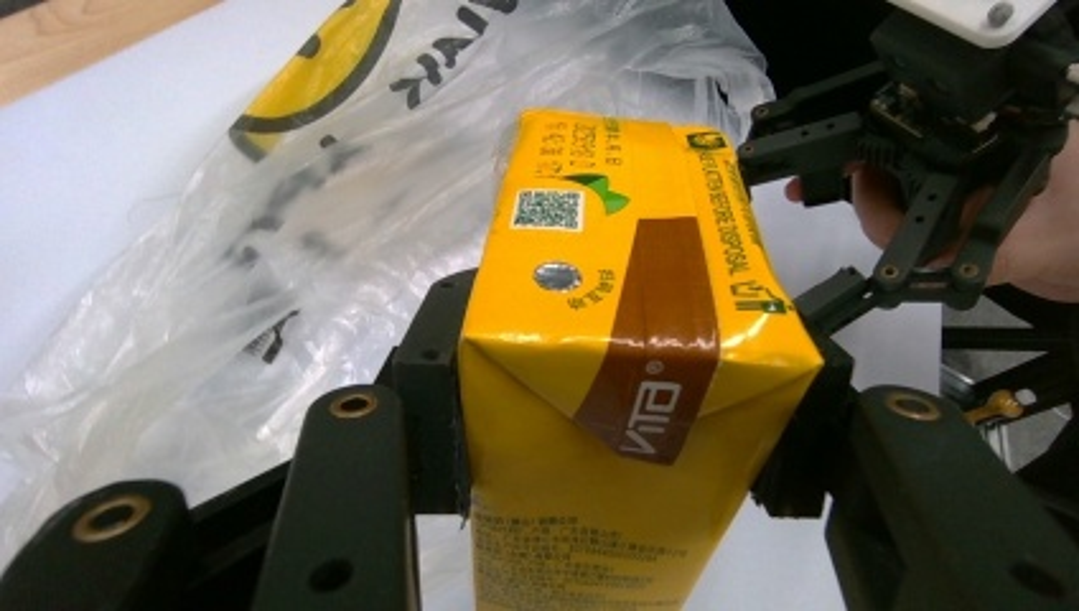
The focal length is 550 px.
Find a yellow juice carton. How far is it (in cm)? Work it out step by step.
Position in the image: (624, 383)
Edges: (459, 360), (820, 360)
Size in pixels = 820 - 459 = 361 px
Physical size ≈ 4.6 cm
Depth = focal length * physical size / size in pixels = 550 * 4.6 / 361 = 7.0 cm
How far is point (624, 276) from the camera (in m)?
0.08
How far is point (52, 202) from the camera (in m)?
0.24
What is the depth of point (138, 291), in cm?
18.9
